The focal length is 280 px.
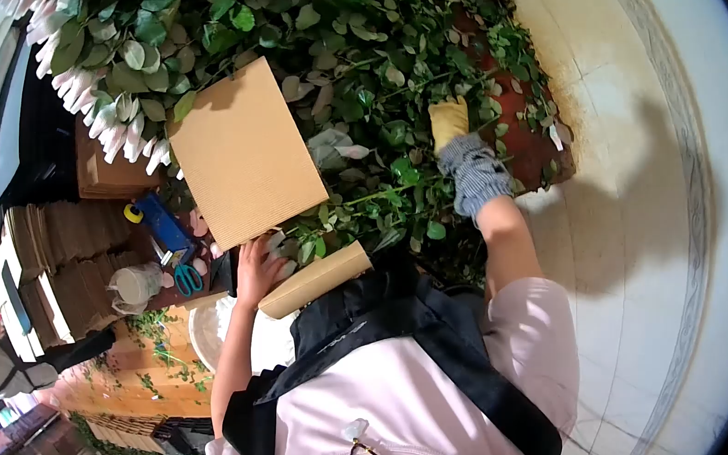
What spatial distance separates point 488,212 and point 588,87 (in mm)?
588

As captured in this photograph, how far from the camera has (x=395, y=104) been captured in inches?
23.13

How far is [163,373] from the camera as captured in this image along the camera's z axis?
1.41 meters

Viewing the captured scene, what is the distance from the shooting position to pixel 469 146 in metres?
0.48

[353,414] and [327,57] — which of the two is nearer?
[353,414]

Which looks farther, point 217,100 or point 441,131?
point 441,131

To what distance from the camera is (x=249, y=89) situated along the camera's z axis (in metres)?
0.40

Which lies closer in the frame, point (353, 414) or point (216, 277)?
point (353, 414)

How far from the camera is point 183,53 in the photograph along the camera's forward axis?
0.990ft

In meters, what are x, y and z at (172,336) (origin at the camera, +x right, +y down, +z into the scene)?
(-1.222, 0.732, 1.429)

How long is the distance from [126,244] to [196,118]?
0.44 metres

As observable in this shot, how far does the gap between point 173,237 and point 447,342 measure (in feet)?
2.12

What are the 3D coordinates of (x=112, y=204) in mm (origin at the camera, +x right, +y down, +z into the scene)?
(-671, -52, 535)

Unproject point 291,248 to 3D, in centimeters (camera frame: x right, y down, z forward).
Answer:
(-14.3, 4.2, 55.0)

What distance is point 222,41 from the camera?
298 millimetres

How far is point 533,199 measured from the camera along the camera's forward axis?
1.05 meters

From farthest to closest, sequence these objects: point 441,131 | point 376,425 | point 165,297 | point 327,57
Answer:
point 165,297, point 441,131, point 327,57, point 376,425

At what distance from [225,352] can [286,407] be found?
0.824ft

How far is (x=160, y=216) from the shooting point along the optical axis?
583 mm

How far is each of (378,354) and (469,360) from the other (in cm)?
8.9

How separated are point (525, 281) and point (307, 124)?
459 mm

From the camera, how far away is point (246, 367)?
1.452 feet

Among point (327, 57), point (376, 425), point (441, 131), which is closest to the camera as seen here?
point (376, 425)
